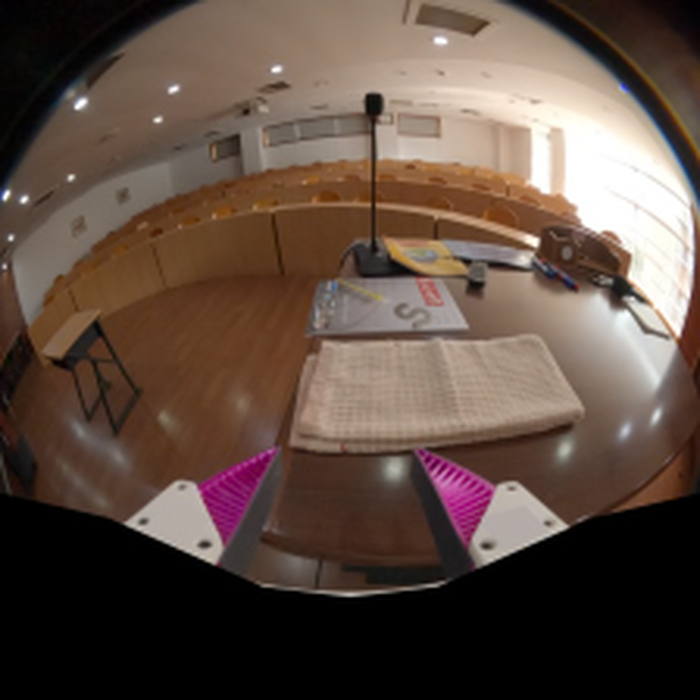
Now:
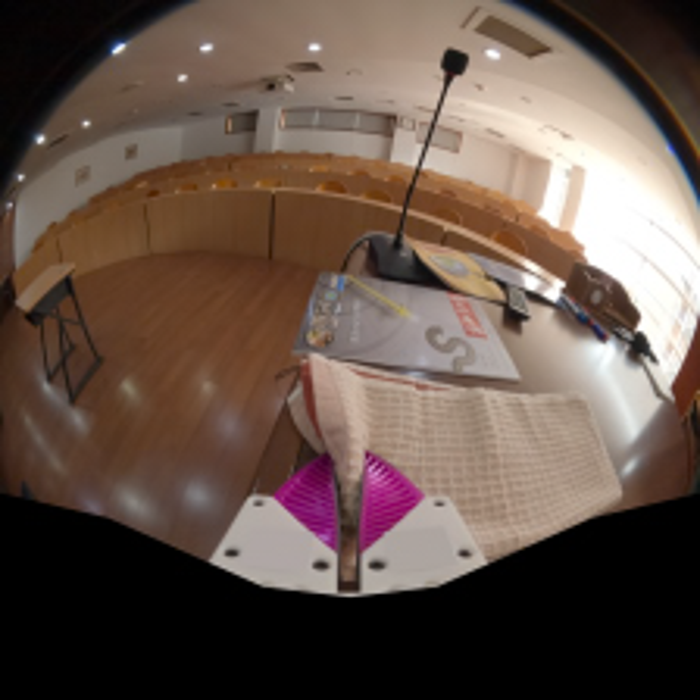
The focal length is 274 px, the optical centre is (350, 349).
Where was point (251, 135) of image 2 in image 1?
[238, 159]
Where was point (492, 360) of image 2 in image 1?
[445, 319]
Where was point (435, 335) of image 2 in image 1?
[402, 309]
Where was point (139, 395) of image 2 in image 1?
[181, 415]
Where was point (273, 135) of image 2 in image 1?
[260, 155]
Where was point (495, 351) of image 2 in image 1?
[449, 313]
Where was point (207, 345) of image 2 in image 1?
[238, 361]
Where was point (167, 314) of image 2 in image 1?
[195, 340]
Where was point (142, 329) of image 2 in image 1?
[174, 358]
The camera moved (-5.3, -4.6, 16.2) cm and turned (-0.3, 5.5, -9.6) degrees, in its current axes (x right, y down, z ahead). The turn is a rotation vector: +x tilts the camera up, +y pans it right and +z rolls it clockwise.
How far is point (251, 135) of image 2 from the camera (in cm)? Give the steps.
Same point in image 1: (238, 159)
Lens distortion: too large to triangulate
Estimated depth: about 519.8 cm
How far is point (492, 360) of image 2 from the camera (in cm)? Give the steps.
Same point in image 1: (445, 319)
Lens distortion: too large to triangulate
Estimated depth: about 32.2 cm
